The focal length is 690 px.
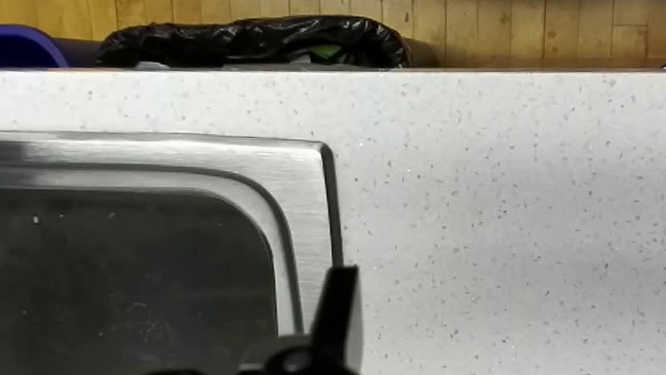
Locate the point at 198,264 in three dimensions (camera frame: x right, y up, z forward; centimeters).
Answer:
(-9.8, -5.7, 52.5)

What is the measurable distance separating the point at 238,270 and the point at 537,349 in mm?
214

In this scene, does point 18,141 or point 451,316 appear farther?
point 18,141

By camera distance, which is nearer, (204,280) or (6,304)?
(204,280)

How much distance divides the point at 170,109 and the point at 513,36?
89.6 centimetres

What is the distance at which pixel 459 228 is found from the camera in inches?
16.71

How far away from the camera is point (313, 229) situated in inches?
17.70

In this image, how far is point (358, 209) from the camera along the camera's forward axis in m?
0.441

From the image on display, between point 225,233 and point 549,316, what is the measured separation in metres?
0.230

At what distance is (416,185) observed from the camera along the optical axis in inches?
16.78

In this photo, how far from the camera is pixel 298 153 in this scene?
1.442ft

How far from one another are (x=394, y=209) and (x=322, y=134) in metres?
0.065

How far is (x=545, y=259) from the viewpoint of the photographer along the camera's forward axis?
0.413m

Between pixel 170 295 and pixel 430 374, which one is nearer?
pixel 430 374

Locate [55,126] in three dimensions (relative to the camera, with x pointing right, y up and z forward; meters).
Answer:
(-0.183, 0.040, 0.489)

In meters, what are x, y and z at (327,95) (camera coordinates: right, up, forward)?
(-0.003, 0.056, 0.430)

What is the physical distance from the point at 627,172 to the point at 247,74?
0.784 ft

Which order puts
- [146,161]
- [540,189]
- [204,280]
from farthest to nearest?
[204,280], [146,161], [540,189]

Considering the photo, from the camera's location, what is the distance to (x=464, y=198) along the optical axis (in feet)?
1.375

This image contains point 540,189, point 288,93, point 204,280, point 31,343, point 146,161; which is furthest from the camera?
point 31,343

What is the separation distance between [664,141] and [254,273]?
282 mm

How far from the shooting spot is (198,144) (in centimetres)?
45.7

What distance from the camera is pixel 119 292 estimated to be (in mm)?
599
